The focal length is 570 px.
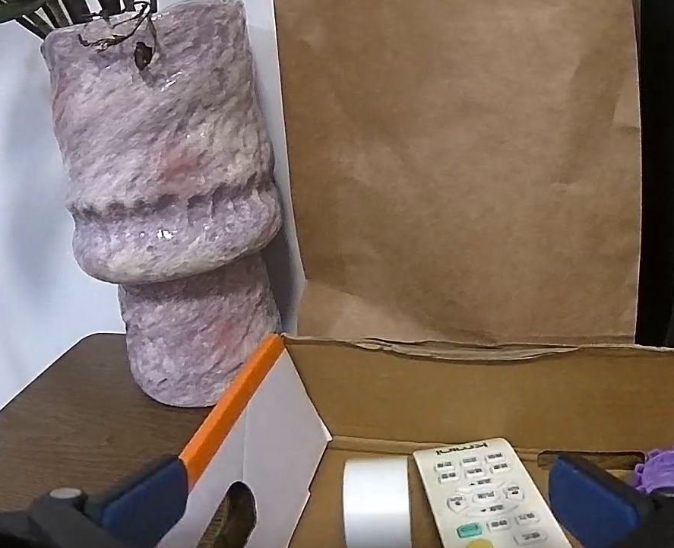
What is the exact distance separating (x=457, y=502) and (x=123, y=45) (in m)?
0.266

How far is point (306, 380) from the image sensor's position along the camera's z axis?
289 mm

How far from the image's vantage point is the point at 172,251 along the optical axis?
295 millimetres

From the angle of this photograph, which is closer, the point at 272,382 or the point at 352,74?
the point at 272,382

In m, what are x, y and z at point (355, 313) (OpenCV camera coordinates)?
(0.012, 0.024, 0.349)

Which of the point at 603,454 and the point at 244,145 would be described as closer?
the point at 603,454

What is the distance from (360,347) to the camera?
27.5 centimetres

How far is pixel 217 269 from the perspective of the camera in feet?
1.086

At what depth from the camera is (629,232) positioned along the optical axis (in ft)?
0.885

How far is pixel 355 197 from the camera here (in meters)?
0.325

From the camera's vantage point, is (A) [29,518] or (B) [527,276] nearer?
(A) [29,518]

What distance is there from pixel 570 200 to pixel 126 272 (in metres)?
0.241

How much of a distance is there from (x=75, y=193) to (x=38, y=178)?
217 millimetres

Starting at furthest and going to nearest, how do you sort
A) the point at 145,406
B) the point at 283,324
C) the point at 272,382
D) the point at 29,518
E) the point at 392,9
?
1. the point at 283,324
2. the point at 145,406
3. the point at 392,9
4. the point at 272,382
5. the point at 29,518

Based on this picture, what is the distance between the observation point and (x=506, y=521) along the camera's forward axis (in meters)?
0.202

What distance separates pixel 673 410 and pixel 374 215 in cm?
19.5

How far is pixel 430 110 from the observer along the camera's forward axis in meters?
0.291

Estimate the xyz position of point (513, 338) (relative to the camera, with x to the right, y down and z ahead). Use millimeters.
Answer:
(97, 35, 301)

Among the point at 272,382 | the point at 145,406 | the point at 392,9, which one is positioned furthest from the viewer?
the point at 145,406

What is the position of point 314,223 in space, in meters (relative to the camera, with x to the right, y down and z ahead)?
(-0.014, -0.032, 0.350)

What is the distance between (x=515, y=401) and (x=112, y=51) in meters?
0.269

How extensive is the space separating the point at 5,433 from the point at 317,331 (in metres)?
0.235

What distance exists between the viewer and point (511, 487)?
22.2 centimetres
